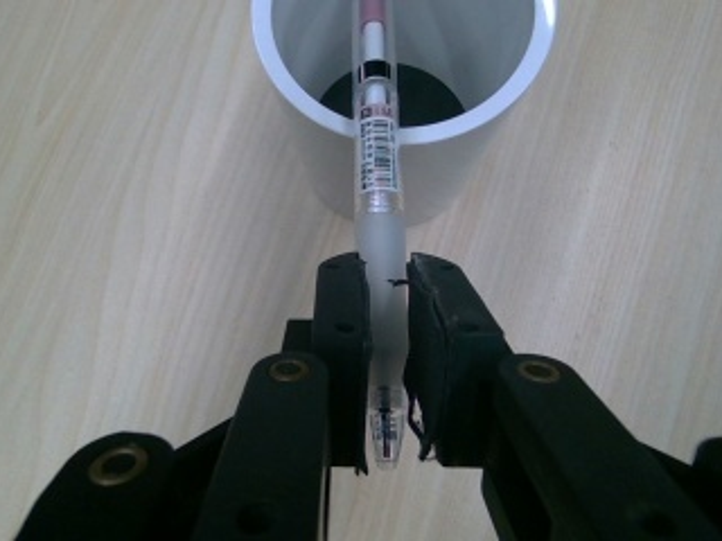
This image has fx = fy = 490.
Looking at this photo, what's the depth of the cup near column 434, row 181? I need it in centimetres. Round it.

About 17 centimetres

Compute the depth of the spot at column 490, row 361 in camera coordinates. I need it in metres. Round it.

About 0.08 metres

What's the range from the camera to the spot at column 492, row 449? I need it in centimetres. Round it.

About 8 centimetres

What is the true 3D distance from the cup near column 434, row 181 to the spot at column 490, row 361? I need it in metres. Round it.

About 0.10 metres

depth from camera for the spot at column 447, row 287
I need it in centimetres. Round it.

About 9 centimetres

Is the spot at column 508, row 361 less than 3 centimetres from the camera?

No

